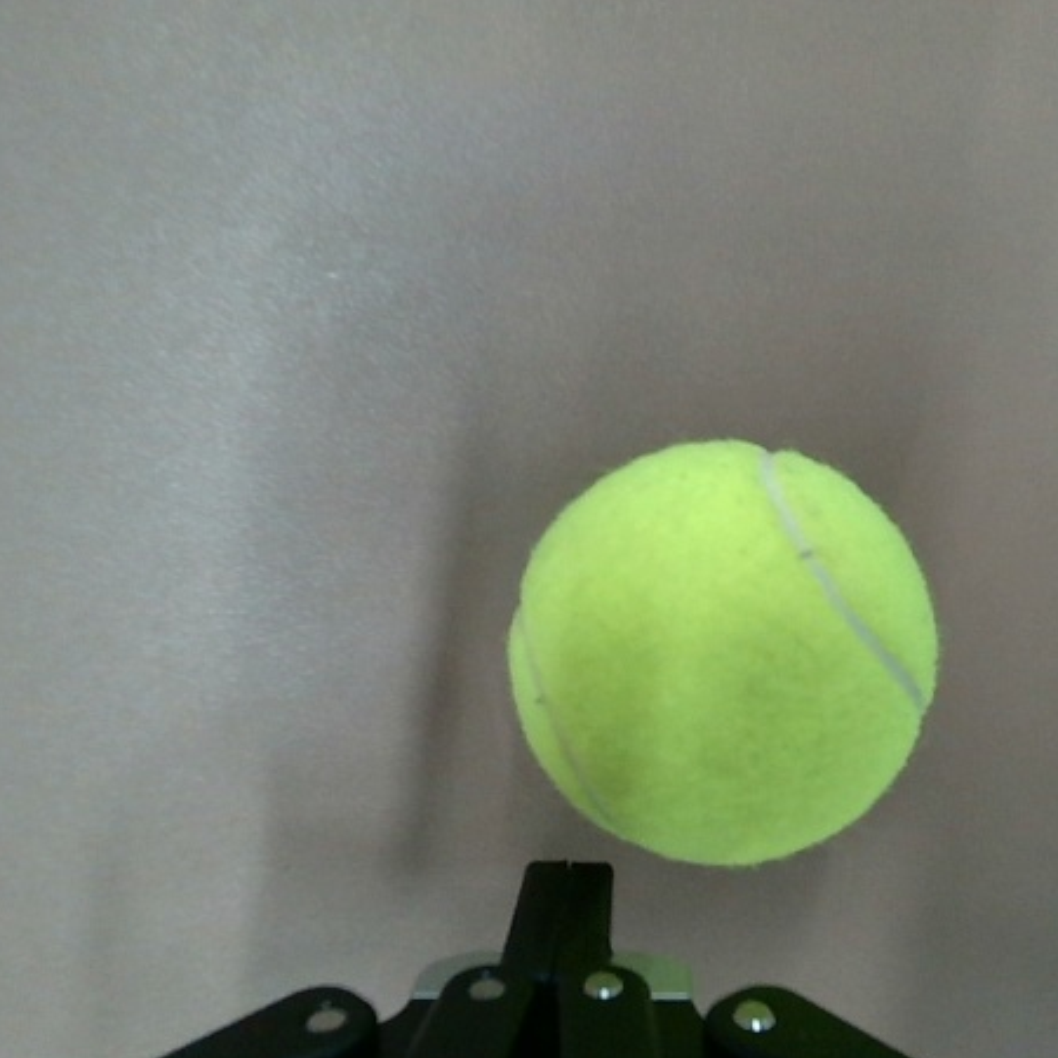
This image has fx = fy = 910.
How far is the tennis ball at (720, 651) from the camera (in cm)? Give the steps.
Actual span ≈ 5.7 cm
Opposite edges: (519, 601), (928, 704)
Apparent span = sqrt((928 - 519)^2 + (704 - 601)^2) = 422 px
Depth = focal length * actual span / apparent span = 910 * 5.7 / 422 = 12.3 cm
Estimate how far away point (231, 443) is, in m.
0.146
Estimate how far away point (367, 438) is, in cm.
14.9
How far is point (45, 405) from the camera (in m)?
0.140
